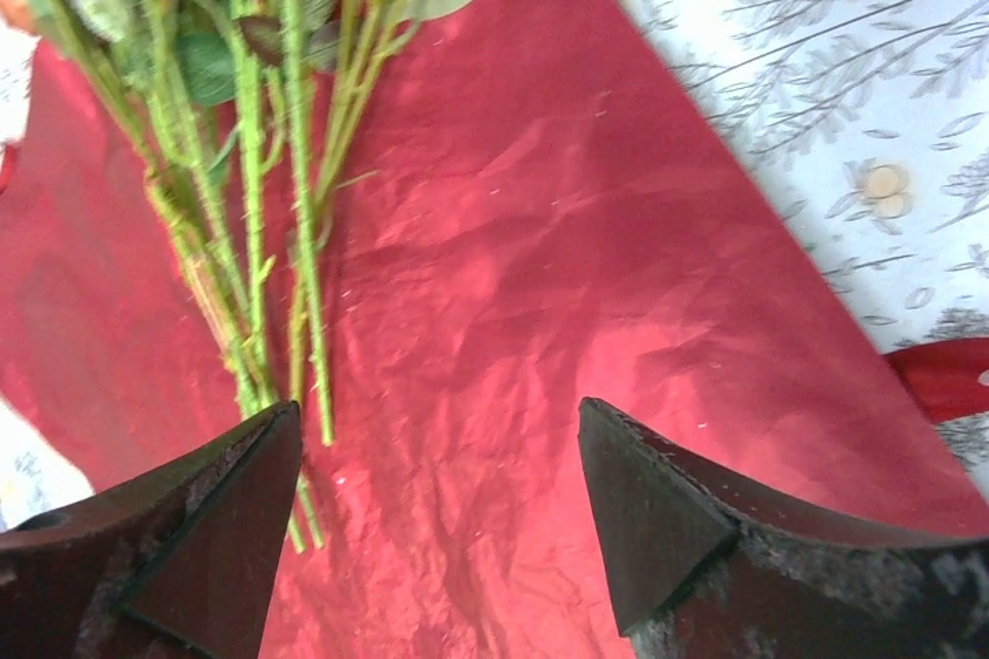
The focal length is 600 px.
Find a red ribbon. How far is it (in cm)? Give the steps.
Pixel: (953, 374)
Opposite edges: (949, 339), (962, 416)
Size in the image = sqrt((962 - 949)**2 + (416 - 339)**2) = 78 px
Actual size ~ 2.3 cm
Distance from the camera = focal length * actual size / size in the image = 600 * 2.3 / 78 = 17.7 cm
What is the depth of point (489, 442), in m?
0.28
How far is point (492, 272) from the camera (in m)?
0.25
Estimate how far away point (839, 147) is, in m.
0.18
